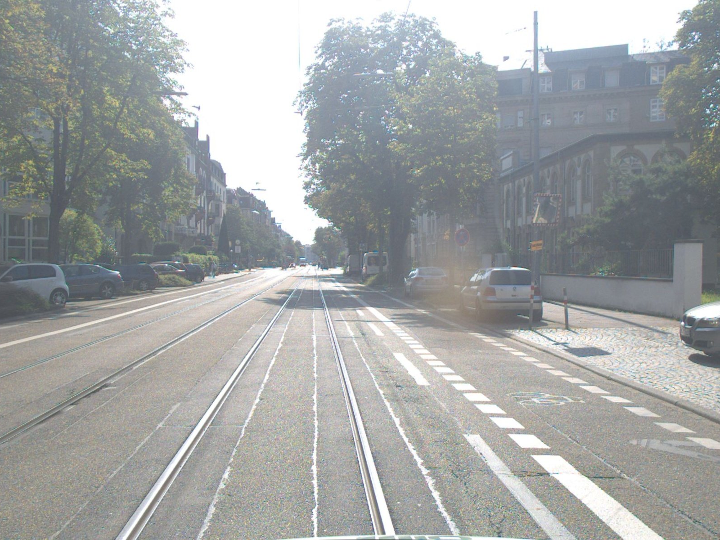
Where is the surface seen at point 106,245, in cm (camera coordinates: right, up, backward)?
(-1921, 175, -5553)

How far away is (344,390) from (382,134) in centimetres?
3278

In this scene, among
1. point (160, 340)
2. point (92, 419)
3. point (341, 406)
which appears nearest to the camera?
point (92, 419)

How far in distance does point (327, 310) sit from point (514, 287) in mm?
6373

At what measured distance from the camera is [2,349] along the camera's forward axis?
41.4ft

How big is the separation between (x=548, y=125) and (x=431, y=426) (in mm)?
63486

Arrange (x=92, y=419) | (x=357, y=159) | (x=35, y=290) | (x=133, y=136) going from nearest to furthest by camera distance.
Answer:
(x=92, y=419) → (x=35, y=290) → (x=133, y=136) → (x=357, y=159)

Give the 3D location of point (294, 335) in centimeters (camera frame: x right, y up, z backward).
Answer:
(-133, -127, -1477)

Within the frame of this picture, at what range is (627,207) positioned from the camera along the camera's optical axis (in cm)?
3814

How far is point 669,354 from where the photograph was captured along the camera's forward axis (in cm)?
1265

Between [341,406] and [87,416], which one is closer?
[87,416]

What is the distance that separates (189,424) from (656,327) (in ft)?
41.4

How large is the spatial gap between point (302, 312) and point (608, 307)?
30.9ft

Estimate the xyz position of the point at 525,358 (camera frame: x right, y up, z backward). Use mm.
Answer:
(2746, -1400, -12031)

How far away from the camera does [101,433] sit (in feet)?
21.1

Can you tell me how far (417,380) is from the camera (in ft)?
30.9

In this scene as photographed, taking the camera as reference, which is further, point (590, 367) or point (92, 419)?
point (590, 367)

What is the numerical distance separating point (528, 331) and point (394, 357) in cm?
565

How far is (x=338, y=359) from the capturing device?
36.5 feet

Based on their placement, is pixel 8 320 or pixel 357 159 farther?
pixel 357 159

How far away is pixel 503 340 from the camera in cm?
1472

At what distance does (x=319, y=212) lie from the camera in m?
78.7

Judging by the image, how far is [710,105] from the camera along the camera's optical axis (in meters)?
28.9
